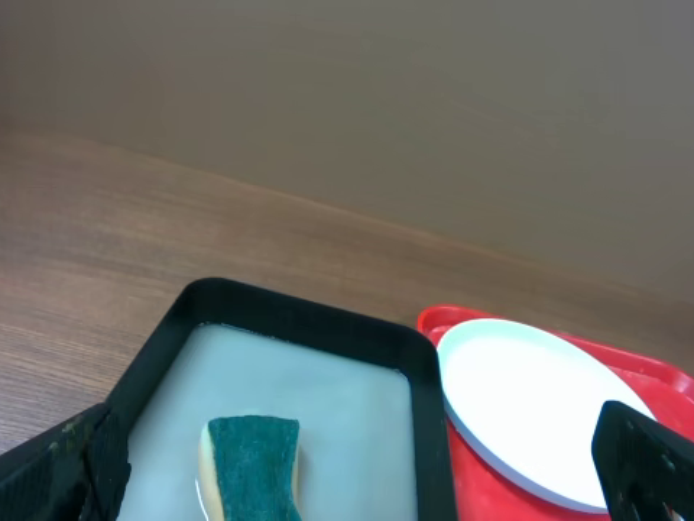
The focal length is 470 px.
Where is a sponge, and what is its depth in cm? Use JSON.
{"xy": [249, 443], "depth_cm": 24.4}
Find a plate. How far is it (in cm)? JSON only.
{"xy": [528, 388], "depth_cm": 39.4}
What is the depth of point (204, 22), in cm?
52.8
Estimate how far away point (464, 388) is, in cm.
37.1
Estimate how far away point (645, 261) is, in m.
0.631
